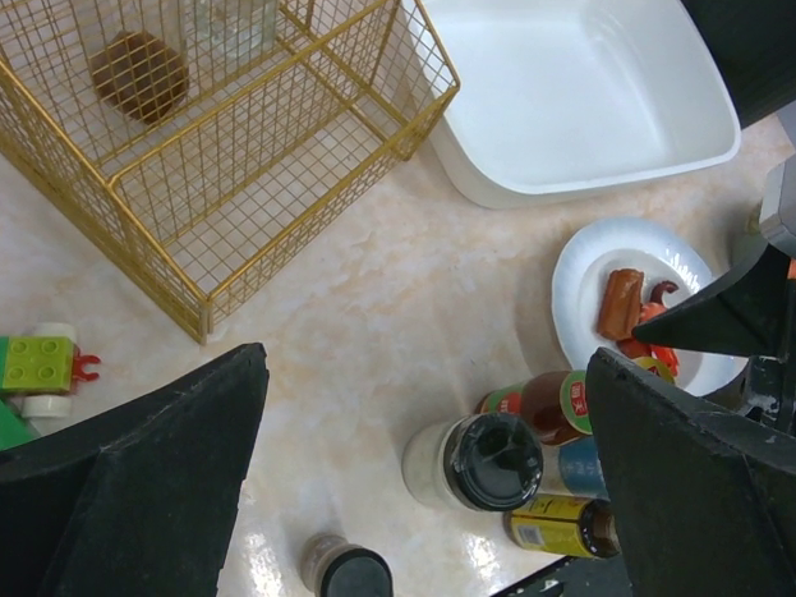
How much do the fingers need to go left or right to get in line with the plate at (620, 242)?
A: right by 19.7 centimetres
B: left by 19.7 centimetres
A: right by 19.7 centimetres
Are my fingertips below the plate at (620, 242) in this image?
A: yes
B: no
A: yes
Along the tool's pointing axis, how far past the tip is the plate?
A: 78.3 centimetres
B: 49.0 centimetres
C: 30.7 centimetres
C: 30.7 centimetres
